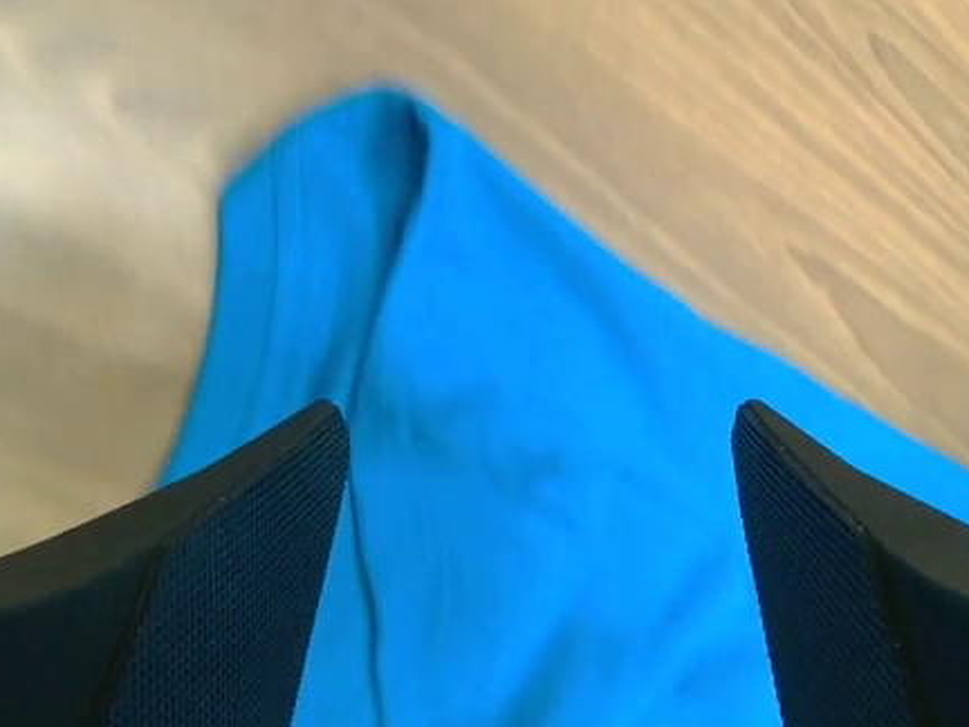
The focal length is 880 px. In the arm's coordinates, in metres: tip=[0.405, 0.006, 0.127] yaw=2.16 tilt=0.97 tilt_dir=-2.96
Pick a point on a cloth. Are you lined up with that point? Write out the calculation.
Cloth: at (537, 663)
Spot straight below the gripper: (346, 361)
Gap right in the picture ≈ 0.063 m
Gap up in the picture ≈ -0.104 m
Picture right, in the arm's axes = (cos(yaw), sin(yaw)) = (cos(2.16), sin(2.16)) = (-0.556, 0.831)
Picture up, in the arm's axes = (-sin(yaw), cos(yaw)) = (-0.831, -0.556)
Move = gap right × picture right + gap up × picture up = 0.063 × (-0.556, 0.831) + (-0.104) × (-0.831, -0.556) = (0.051, 0.110) m
New position = tip + move = (0.405, 0.006) + (0.051, 0.110) = (0.456, 0.116) m
Length of the move = √(0.051² + 0.110²) = 0.121 m
Lined up (within 0.02 m)? 0.121 ≥ 0.02, so no
